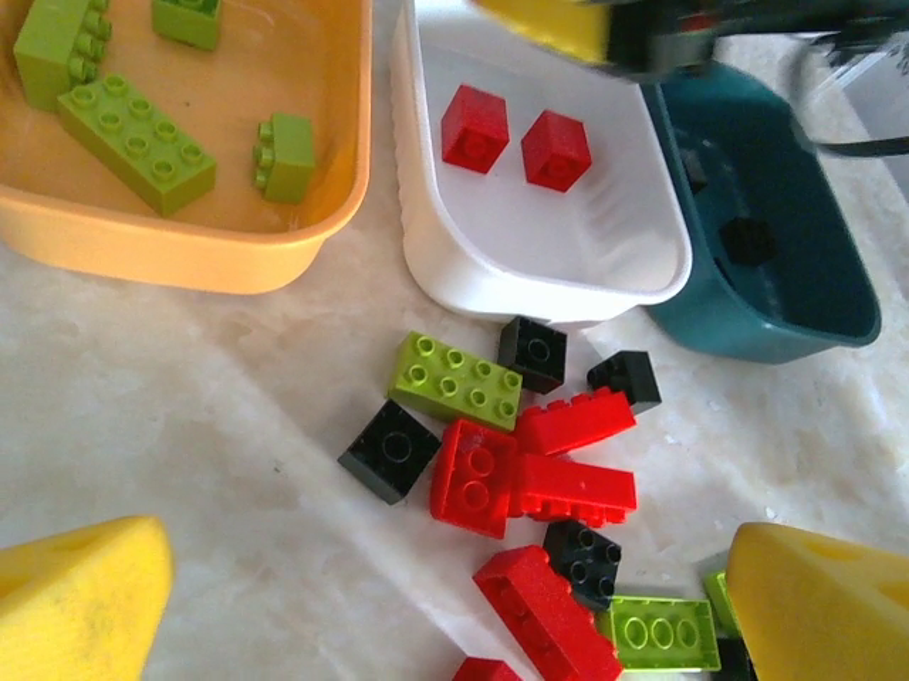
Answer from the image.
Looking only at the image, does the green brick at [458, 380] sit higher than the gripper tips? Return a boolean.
True.

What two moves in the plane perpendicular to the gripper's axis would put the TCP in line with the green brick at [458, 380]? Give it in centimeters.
Shift 0.4cm to the right and 6.3cm down.

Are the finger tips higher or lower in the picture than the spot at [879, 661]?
The finger tips are higher in the picture.

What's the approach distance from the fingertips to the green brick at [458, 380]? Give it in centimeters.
Around 16.8cm forward.

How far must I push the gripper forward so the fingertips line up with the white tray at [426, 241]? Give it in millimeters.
Roughly 197mm.

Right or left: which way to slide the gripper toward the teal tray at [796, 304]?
Right, I think.

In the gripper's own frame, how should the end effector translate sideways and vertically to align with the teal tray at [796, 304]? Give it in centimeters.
Move 26.5cm to the right and 8.6cm down.

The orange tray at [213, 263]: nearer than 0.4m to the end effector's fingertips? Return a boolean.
True

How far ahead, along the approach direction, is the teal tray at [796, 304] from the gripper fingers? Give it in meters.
Looks like 0.327m.

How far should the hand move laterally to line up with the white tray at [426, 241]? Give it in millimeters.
Roughly 11mm to the left.

